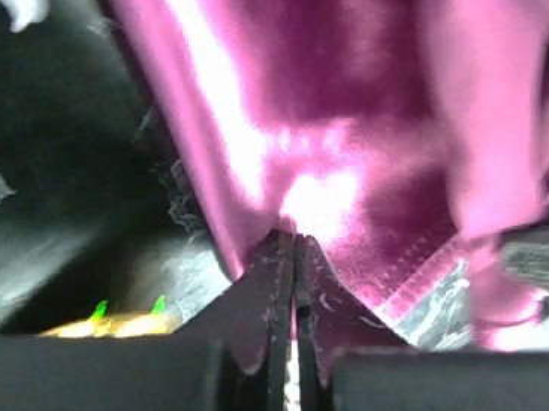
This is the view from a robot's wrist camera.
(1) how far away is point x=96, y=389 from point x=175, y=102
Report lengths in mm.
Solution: 83 mm
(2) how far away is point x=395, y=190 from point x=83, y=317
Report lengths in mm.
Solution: 82 mm
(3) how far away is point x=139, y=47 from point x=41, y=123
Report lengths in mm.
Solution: 22 mm
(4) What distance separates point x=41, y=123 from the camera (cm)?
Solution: 10.2 cm
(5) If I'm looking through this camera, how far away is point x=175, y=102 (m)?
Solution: 0.111 m
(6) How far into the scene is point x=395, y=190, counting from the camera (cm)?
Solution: 15.4 cm
